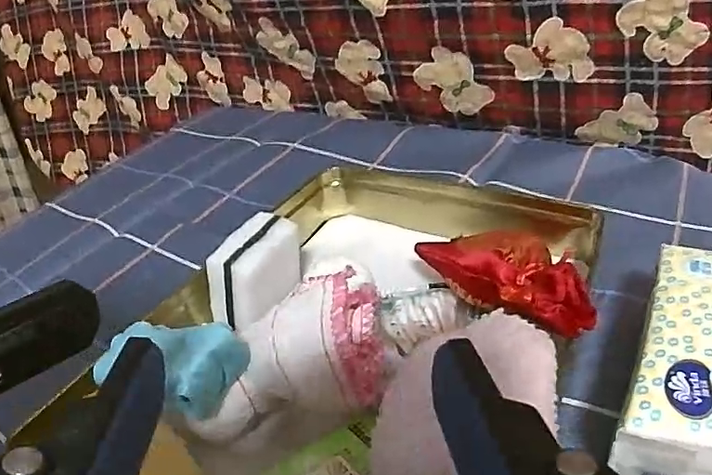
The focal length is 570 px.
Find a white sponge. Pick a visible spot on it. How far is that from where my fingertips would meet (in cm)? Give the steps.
Where the fingertips would meet: pixel (300, 358), depth ~ 12.9 cm
White sponge: pixel (255, 267), depth ~ 29.3 cm
Forward = object depth - fingertip depth = 29.3 - 12.9 = 16.4 cm
Right of the fingertips ~ -2.1 cm
Down from the fingertips ~ -0.3 cm
Distance = sqrt(forward**2 + right**2 + down**2) = sqrt(16.4**2 + (-2.1)**2 + (-0.3)**2) = 16.5 cm
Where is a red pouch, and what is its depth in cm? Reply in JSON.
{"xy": [511, 277], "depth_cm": 23.9}
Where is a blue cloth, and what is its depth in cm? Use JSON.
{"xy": [200, 360], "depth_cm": 21.2}
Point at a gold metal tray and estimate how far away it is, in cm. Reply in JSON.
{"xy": [502, 212], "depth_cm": 33.5}
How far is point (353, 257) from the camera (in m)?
0.368
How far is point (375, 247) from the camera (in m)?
0.372
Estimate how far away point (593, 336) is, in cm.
27.8
